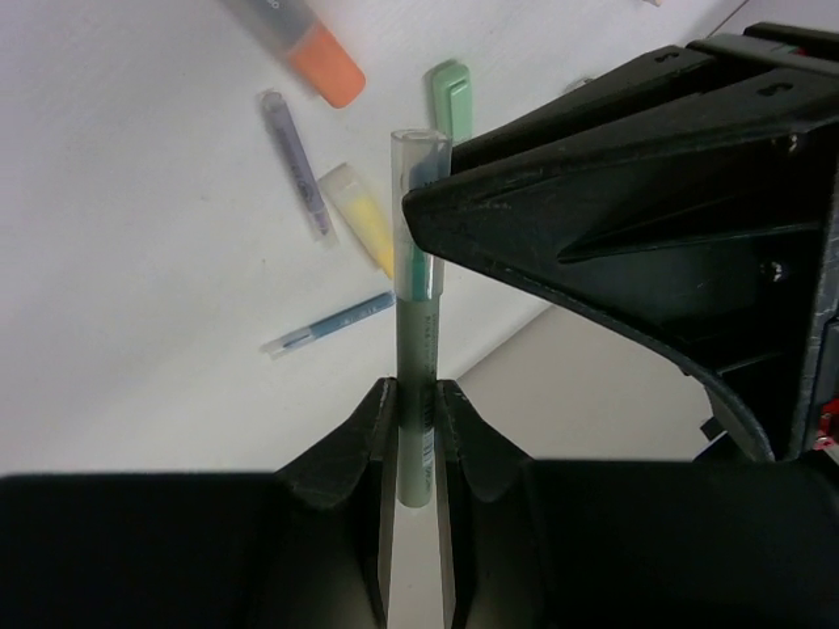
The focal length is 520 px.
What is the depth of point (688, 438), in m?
0.57
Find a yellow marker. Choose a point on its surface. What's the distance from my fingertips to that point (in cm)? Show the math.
Where the fingertips would meet: at (415, 384), depth ≈ 14.9 cm
Yellow marker: at (338, 184), depth ≈ 32.7 cm
Ahead = object depth - fingertip depth = 32.7 - 14.9 = 17.8 cm
Right of the fingertips ≈ -4.8 cm
Down from the fingertips ≈ -10.2 cm
Total distance = sqrt(ahead^2 + right^2 + down^2) = sqrt(17.8^2 + (-4.8)^2 + (-10.2)^2) = 21.1 cm
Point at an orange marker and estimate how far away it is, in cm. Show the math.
Location: (312, 51)
Opposite edges: (289, 62), (327, 30)
Apparent size = sqrt((327 - 289)^2 + (62 - 30)^2) = 50 px
Actual size ≈ 2.3 cm
Distance = focal length * actual size / apparent size = 520 * 2.3 / 50 = 23.9 cm
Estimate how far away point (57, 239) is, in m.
0.25
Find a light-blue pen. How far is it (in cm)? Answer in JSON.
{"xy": [336, 321], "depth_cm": 43.3}
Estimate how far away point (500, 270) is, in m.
0.11
